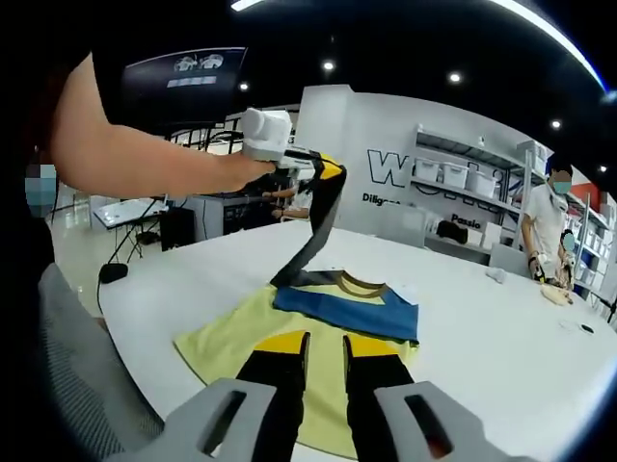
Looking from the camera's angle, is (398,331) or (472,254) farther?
(472,254)

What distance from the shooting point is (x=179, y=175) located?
206 millimetres

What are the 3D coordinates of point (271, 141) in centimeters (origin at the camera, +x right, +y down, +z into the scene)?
(-6.7, -13.6, 24.9)

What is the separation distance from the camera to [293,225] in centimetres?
112.7

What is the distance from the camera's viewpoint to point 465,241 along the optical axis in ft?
5.837

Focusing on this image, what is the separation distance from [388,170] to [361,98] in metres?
1.201

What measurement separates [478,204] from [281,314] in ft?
9.536

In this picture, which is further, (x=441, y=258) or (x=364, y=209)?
(x=364, y=209)

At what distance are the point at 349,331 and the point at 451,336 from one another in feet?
0.766

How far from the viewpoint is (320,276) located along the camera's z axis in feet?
1.747

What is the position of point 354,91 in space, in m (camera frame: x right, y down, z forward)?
(0.508, -2.244, 2.419)

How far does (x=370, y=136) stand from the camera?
250.3 cm

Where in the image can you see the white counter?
(501, 337)

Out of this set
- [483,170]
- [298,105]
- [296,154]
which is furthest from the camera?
[298,105]

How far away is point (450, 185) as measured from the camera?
1.761 meters

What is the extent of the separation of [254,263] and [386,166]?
2.473 metres

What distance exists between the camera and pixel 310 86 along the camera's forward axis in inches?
94.73

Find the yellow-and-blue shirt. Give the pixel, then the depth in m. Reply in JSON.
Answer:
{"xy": [318, 322], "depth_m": 0.356}

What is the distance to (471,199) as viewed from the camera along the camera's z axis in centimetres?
215.0
